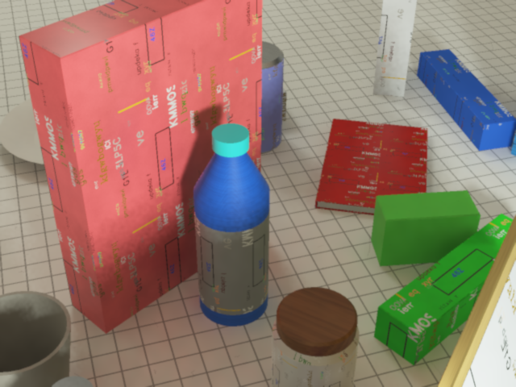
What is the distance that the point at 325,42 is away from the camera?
1.170m

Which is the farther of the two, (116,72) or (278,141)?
(278,141)

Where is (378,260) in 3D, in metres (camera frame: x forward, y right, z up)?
(0.774, 0.121, -0.067)

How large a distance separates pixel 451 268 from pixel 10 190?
49.0 cm

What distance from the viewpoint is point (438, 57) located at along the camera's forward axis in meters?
1.051

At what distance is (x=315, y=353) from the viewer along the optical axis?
561 millimetres

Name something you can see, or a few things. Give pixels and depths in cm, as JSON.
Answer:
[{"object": "book", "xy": [371, 164], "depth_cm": 89.4}, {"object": "box", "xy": [467, 100], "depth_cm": 96.0}]

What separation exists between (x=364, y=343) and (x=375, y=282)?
0.081 m

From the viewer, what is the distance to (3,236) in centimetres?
80.6

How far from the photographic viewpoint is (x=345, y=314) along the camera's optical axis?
57.9 centimetres

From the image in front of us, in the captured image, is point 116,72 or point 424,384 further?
point 424,384

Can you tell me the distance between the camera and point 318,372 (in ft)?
1.869

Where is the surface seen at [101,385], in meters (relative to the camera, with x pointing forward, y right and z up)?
(0.652, -0.132, -0.163)

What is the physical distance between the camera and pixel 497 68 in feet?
3.633

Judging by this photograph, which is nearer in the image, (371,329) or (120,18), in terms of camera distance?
(120,18)

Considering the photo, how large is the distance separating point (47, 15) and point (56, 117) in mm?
730

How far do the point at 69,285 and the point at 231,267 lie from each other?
0.519 feet

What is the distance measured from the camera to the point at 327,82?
1071mm
